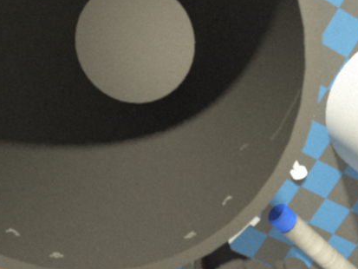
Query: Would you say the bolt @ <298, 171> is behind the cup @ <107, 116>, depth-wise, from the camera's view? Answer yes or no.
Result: yes
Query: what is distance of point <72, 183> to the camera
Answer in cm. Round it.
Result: 10 cm
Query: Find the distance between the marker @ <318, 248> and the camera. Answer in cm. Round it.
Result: 18 cm
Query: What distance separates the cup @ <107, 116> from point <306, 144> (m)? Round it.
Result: 0.10 m
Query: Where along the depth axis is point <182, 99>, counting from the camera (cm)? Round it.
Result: 14 cm
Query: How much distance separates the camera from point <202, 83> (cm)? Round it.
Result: 13 cm
